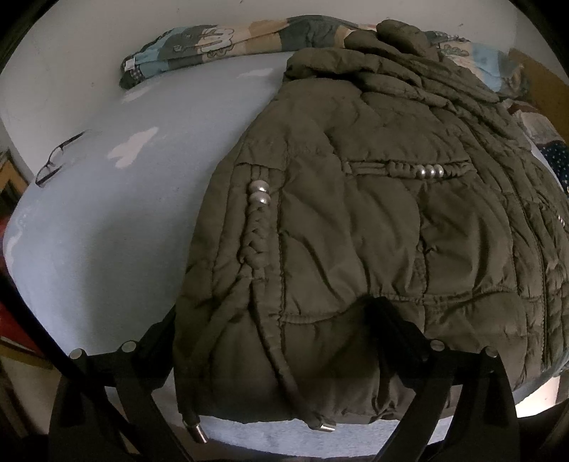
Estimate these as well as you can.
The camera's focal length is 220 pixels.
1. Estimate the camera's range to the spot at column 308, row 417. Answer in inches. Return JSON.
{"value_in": 2.8}
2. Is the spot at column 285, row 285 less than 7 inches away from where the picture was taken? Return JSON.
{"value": true}
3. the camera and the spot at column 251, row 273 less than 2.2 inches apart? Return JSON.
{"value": false}
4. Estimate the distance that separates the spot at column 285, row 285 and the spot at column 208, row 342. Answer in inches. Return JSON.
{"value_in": 1.7}
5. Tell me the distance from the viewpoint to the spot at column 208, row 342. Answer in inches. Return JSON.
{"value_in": 3.2}
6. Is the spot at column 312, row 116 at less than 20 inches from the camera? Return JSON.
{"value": true}
